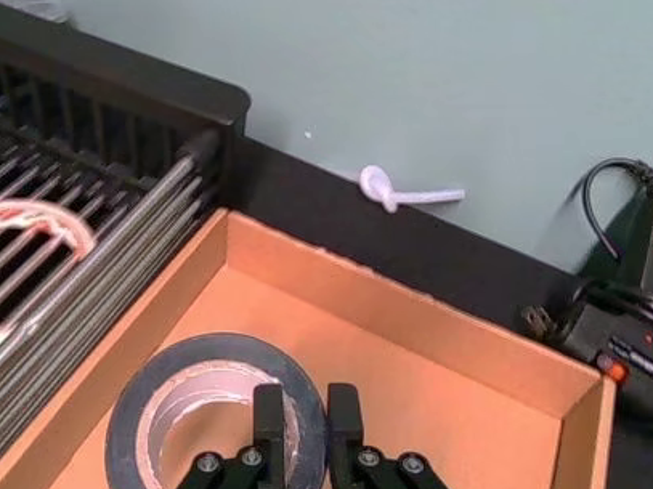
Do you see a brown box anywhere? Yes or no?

Yes

